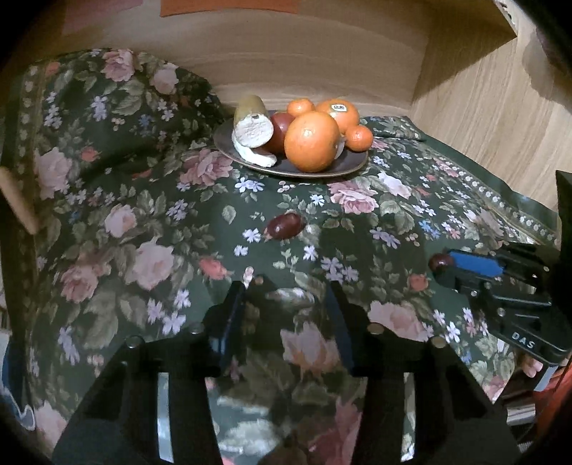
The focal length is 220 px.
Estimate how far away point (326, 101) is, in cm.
25.9
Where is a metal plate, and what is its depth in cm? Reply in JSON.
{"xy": [348, 162], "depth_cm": 24.5}
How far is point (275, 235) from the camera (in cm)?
16.8
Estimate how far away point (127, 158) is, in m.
0.193
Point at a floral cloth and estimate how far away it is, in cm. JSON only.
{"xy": [152, 220], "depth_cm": 16.8}
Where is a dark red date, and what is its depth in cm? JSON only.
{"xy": [285, 226], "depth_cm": 16.8}
